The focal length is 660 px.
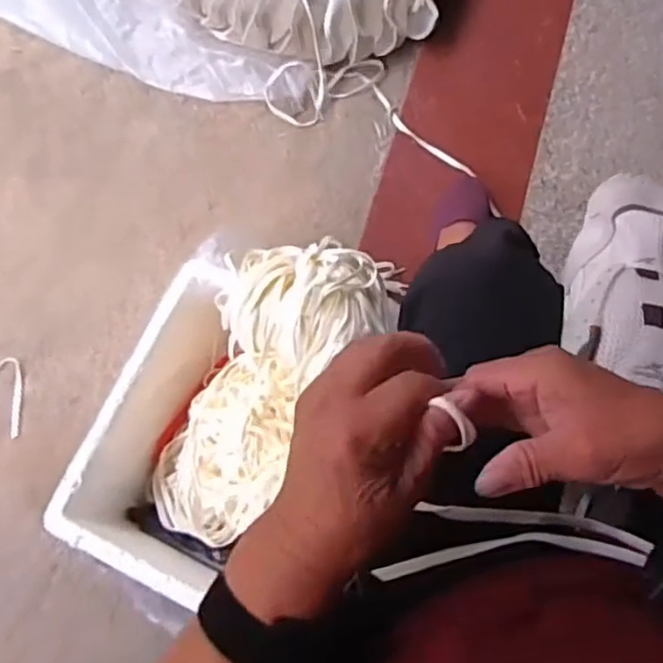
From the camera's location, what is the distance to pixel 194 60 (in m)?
1.088

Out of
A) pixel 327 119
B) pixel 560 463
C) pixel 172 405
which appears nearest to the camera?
pixel 560 463

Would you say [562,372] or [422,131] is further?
[422,131]

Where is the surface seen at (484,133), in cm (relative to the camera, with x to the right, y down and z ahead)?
(23.7, -30.0, 96.0)

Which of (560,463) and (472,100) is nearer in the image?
(560,463)

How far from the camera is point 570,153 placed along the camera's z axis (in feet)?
3.066

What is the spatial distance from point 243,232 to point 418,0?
0.431 metres

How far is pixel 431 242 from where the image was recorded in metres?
0.884

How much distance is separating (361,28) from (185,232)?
401 mm

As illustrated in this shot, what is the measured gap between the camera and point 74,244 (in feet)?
3.583

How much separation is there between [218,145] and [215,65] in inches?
5.09

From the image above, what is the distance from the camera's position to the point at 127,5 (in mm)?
1155

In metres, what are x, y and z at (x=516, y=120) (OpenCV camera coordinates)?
(0.287, -0.322, 0.959)

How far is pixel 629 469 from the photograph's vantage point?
0.956ft

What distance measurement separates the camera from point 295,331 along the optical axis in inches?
29.33

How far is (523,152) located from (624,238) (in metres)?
0.526

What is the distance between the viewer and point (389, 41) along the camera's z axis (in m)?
0.997

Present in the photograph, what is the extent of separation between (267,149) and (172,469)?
492 mm

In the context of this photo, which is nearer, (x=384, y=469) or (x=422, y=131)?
(x=384, y=469)

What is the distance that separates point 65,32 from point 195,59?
241 millimetres

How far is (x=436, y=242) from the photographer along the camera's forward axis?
2.888ft

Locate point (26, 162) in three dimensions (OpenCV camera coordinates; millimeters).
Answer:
(-468, -275, 1158)

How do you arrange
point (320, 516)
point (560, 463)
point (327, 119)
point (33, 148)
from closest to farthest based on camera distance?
point (560, 463) < point (320, 516) < point (327, 119) < point (33, 148)
